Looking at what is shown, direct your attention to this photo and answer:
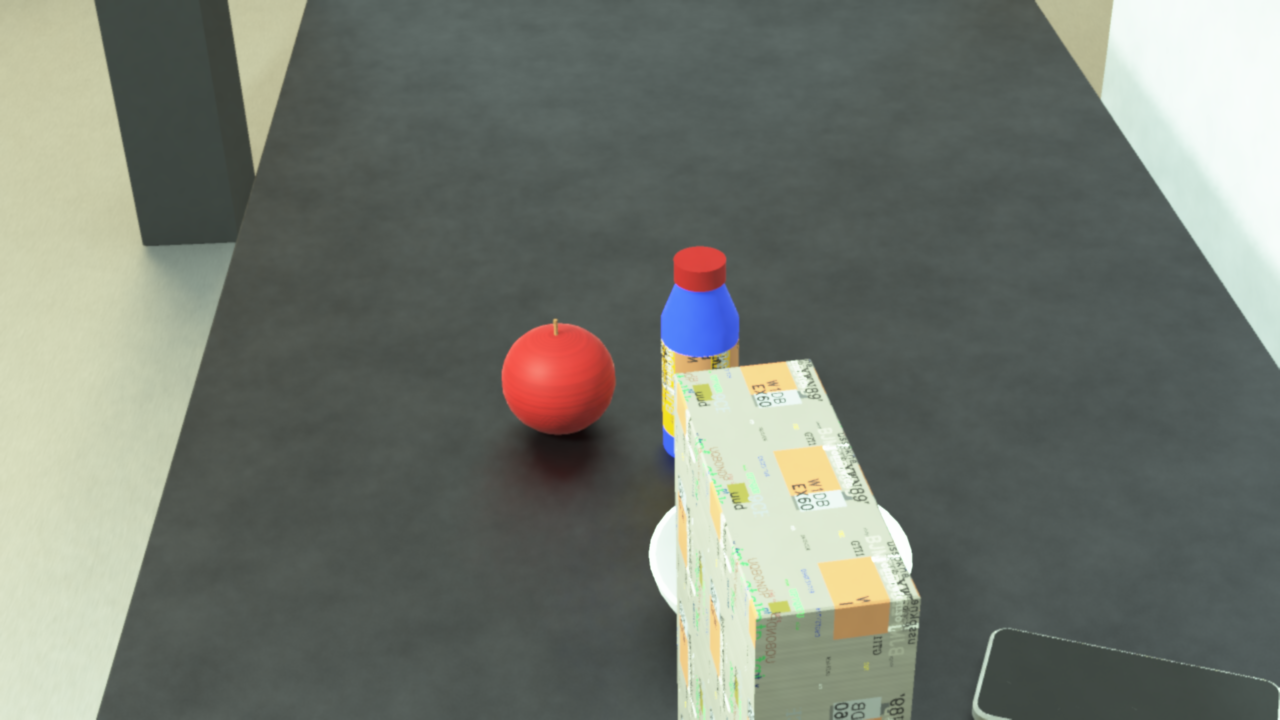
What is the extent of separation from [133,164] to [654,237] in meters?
1.47

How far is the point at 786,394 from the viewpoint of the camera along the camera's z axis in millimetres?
732

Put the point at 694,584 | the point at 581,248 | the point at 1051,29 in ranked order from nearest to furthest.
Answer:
the point at 694,584 < the point at 581,248 < the point at 1051,29

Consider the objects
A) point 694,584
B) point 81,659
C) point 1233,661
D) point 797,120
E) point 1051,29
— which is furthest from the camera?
point 81,659

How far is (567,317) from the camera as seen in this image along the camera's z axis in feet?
3.93

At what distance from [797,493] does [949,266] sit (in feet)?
1.99

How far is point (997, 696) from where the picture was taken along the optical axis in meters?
0.87

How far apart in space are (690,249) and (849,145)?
0.44 meters

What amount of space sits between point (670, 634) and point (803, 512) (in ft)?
0.91

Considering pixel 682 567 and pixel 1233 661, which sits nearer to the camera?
pixel 682 567

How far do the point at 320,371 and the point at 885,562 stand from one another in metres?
0.59

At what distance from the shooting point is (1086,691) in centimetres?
87.0

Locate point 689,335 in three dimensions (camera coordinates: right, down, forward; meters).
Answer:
(0.028, -0.014, 1.006)

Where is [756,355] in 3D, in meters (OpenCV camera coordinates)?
(0.077, -0.003, 1.153)

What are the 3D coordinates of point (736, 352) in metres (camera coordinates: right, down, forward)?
(0.057, -0.004, 1.027)

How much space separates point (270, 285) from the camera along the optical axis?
1.25 m

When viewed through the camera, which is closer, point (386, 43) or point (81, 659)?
point (386, 43)

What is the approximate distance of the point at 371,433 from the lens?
3.566ft

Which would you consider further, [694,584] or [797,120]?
[797,120]

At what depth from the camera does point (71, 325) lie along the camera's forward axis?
7.977ft

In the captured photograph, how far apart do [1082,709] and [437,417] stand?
0.44 metres

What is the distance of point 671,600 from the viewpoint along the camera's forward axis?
0.89 meters

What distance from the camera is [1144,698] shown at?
86.5 centimetres
